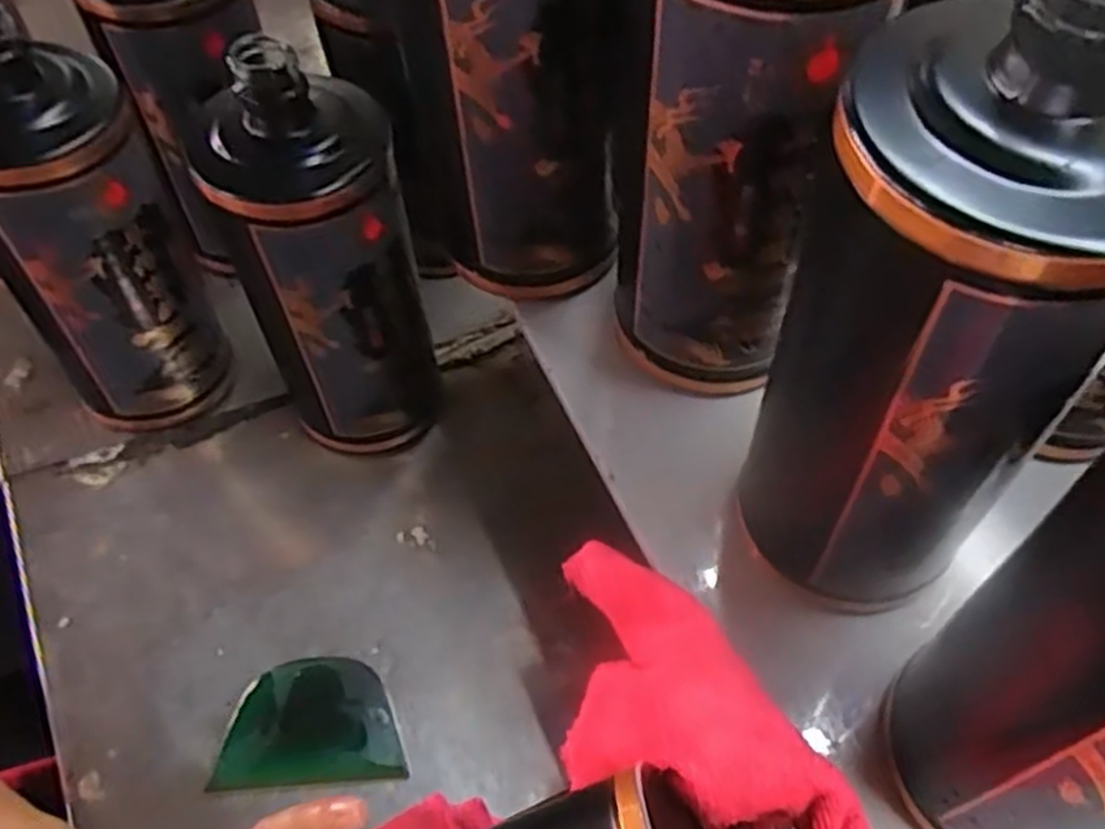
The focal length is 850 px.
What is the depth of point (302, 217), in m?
0.361
